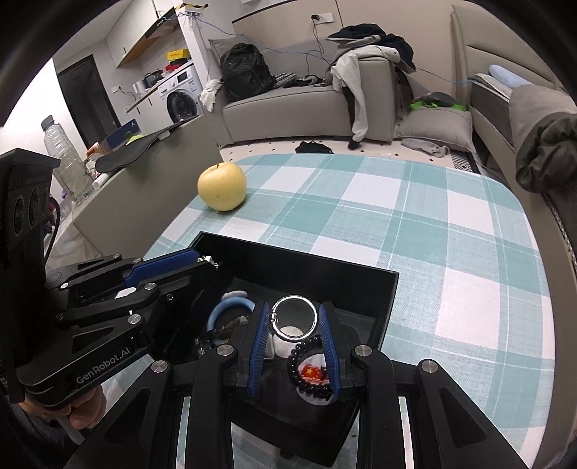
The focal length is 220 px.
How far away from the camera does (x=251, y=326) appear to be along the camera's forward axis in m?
0.096

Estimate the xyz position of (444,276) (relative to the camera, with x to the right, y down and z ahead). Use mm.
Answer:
(151, 27, 187)

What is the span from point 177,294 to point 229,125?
1.668 metres

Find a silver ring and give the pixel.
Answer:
(295, 318)

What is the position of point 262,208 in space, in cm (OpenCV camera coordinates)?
(-4.8, -6.1, 32.2)

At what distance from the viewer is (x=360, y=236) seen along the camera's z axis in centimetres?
24.6

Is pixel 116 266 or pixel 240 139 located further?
pixel 240 139

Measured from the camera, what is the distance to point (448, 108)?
2.977ft

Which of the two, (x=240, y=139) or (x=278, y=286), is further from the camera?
(x=240, y=139)

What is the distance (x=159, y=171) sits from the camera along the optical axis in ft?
1.178

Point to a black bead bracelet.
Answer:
(307,364)

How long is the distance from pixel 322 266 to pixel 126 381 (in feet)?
0.875

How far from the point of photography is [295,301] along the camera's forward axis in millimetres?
126

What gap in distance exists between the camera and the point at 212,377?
2.47 inches

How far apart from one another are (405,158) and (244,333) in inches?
46.34

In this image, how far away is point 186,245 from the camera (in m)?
0.308

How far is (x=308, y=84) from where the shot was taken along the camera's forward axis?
112.7 centimetres

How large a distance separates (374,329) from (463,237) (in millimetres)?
163

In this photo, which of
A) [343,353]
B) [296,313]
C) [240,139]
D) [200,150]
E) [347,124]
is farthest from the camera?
[240,139]
